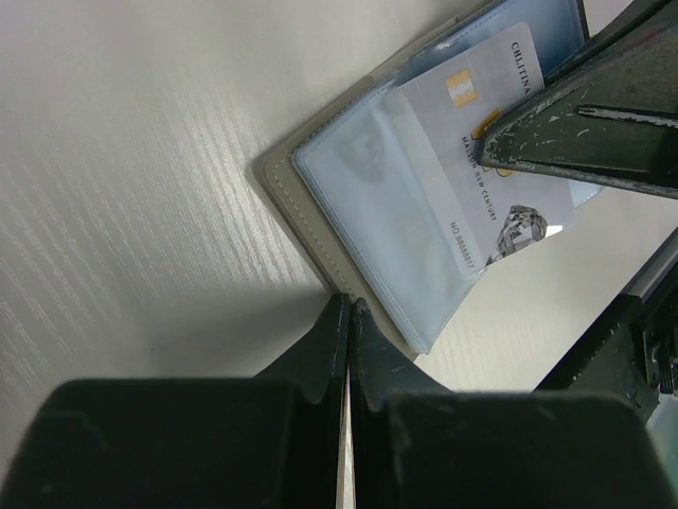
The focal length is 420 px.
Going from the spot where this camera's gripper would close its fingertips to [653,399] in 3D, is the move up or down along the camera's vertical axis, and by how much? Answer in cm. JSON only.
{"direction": "down", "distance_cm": 10.2}

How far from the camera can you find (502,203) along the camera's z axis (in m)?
0.166

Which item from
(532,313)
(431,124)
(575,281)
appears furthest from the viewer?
(575,281)

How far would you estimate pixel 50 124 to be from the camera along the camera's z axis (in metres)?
0.097

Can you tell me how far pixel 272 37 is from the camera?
126mm

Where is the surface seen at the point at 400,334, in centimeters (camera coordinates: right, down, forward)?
(2.3, 3.2, 16.5)

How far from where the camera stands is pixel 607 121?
0.144m

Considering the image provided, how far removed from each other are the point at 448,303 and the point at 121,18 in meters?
0.148

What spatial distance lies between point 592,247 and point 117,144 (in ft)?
0.896

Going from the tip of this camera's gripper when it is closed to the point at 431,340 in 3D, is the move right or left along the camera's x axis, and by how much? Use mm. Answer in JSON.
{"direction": "right", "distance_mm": 35}

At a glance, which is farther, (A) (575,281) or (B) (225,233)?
(A) (575,281)

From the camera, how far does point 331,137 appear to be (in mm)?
136

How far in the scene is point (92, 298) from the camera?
4.19 inches

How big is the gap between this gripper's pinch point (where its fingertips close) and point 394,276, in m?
0.023

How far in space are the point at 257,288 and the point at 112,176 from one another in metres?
0.052

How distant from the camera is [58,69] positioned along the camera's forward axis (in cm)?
9.7

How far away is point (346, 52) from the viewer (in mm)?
142

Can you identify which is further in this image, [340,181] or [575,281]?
[575,281]

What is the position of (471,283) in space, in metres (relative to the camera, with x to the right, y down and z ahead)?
(0.056, 0.013, 0.183)

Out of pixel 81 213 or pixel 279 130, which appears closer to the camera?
pixel 81 213

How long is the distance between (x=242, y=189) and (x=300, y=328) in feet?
0.169

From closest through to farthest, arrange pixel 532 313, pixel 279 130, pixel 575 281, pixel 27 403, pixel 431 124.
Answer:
pixel 27 403 < pixel 279 130 < pixel 431 124 < pixel 532 313 < pixel 575 281

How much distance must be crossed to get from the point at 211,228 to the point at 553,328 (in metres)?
0.215

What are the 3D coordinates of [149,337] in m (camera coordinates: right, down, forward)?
(-0.055, 0.023, 0.116)

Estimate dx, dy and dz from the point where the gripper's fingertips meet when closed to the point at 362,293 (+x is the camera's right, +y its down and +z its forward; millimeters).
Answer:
(6, -5, 5)

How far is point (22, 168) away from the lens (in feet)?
0.312

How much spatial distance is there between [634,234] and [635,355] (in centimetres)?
9.5
